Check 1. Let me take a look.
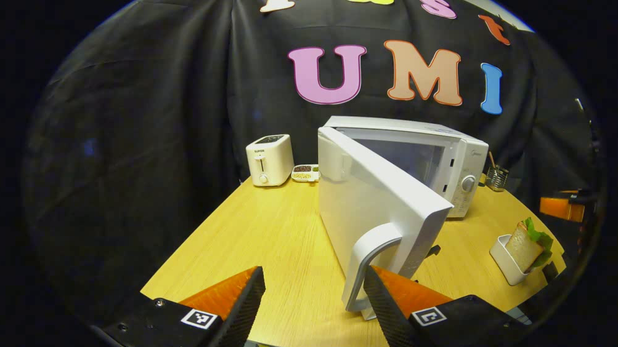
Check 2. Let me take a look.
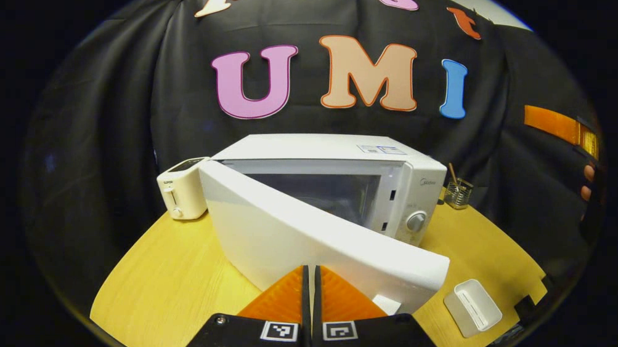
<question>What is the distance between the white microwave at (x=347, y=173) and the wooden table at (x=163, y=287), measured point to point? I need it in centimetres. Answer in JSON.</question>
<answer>{"estimate_cm": 43.4}</answer>
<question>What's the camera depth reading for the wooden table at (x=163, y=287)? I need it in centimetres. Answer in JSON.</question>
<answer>{"estimate_cm": 24.8}</answer>
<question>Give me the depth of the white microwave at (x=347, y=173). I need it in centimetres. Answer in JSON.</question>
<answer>{"estimate_cm": 28.3}</answer>
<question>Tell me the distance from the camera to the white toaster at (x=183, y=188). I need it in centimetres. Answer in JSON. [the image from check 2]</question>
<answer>{"estimate_cm": 45.6}</answer>
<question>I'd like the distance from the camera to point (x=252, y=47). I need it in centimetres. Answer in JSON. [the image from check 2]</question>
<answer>{"estimate_cm": 52.3}</answer>
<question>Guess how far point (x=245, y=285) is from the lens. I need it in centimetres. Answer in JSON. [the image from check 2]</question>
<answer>{"estimate_cm": 29.4}</answer>
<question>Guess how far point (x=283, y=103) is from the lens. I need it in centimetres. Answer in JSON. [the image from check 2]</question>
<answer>{"estimate_cm": 60.0}</answer>
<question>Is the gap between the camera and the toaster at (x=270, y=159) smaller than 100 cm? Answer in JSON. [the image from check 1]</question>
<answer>{"estimate": true}</answer>
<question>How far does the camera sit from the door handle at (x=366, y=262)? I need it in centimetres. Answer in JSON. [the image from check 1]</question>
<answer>{"estimate_cm": 13.4}</answer>
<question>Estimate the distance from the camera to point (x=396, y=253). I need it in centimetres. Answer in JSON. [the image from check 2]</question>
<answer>{"estimate_cm": 11.0}</answer>
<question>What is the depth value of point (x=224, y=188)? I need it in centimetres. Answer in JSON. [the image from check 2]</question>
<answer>{"estimate_cm": 20.4}</answer>
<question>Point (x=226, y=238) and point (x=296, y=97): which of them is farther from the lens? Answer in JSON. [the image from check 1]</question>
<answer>{"estimate": "point (x=296, y=97)"}</answer>
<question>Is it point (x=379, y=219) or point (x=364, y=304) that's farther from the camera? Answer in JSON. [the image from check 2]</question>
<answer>{"estimate": "point (x=379, y=219)"}</answer>
